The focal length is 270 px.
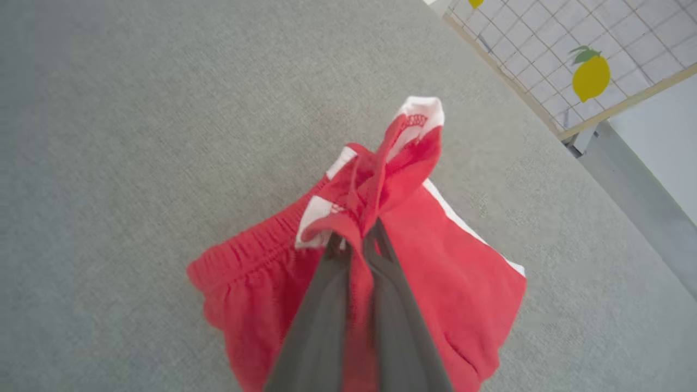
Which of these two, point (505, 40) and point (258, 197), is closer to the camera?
point (258, 197)

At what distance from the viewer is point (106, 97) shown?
168 mm

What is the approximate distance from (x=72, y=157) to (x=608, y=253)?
0.421m

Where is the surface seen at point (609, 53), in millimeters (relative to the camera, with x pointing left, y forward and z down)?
(-529, 527, -289)

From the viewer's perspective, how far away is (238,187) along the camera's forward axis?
6.77 inches

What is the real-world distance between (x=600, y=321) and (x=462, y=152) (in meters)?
0.180

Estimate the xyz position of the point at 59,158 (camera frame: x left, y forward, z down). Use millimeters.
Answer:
(174, 155, -22)

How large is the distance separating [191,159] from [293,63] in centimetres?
10.3

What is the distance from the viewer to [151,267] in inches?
5.98

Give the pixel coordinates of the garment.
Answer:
(468, 283)

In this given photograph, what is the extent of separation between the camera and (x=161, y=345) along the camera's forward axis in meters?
0.145

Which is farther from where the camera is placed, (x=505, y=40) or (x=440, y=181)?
(x=505, y=40)

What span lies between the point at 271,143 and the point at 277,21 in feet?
0.351

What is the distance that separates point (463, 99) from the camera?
24.4 centimetres

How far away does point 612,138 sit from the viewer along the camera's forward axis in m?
0.739

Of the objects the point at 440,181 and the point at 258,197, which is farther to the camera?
the point at 440,181

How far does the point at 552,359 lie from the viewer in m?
0.194

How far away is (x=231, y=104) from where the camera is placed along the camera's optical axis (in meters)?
0.185
